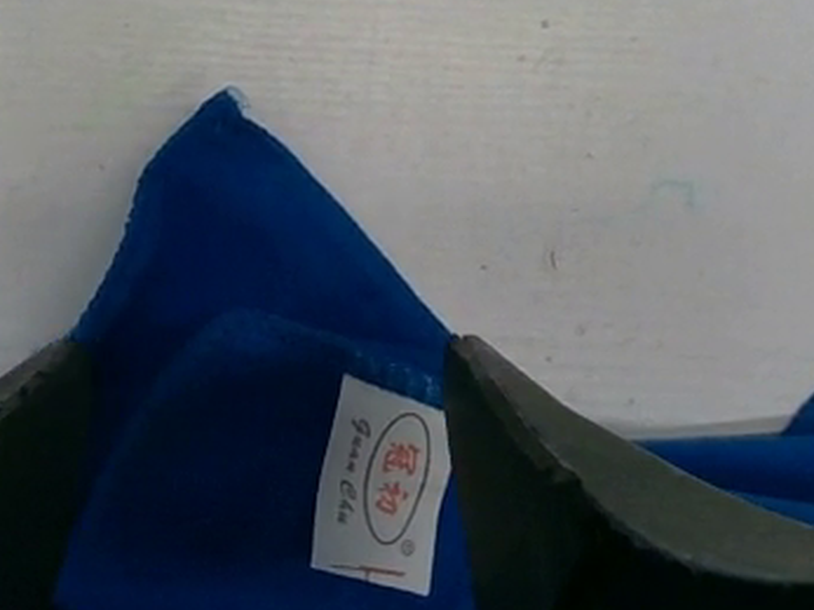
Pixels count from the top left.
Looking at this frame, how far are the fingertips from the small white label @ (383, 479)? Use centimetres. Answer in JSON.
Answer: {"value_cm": 4}
